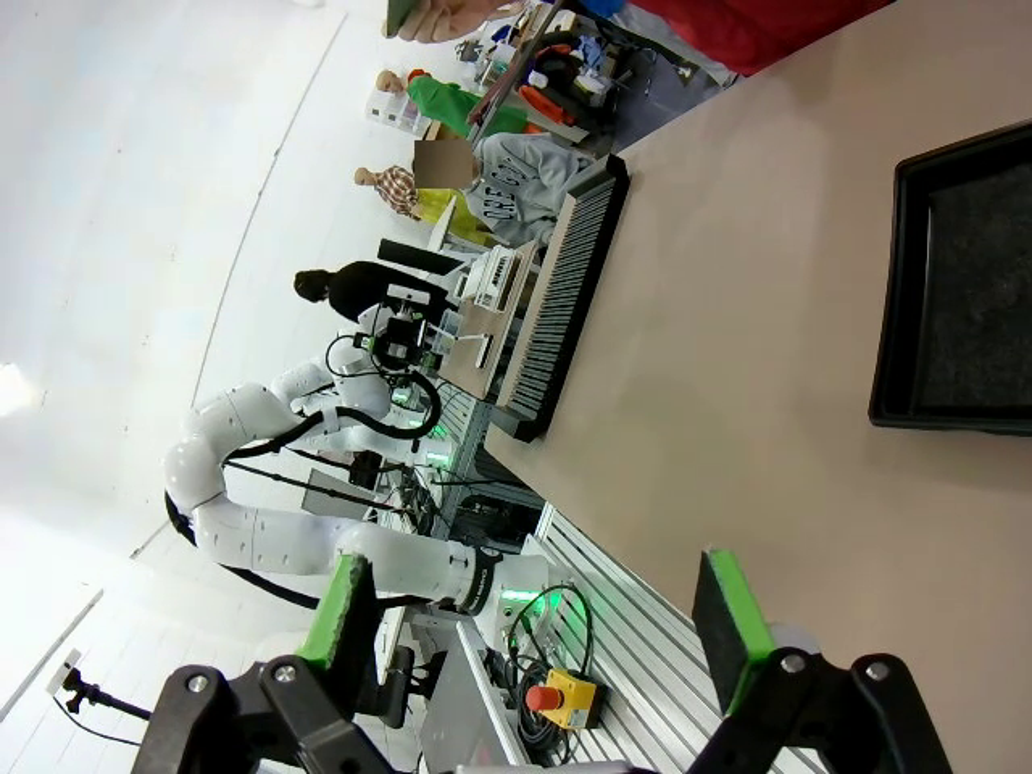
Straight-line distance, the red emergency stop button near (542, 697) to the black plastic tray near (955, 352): 27.1 inches.
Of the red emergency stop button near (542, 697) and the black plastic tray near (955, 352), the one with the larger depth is the red emergency stop button.
